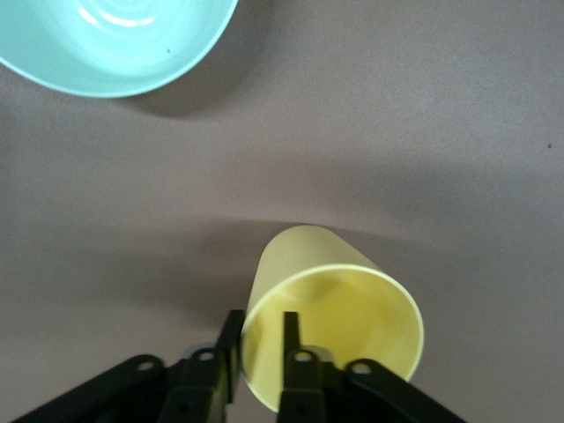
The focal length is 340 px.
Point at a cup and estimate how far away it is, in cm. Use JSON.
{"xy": [357, 313], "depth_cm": 18.2}
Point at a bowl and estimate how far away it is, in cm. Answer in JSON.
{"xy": [107, 48], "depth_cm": 17.2}
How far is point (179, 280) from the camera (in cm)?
21.2
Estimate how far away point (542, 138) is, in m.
0.209
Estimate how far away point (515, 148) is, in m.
0.209
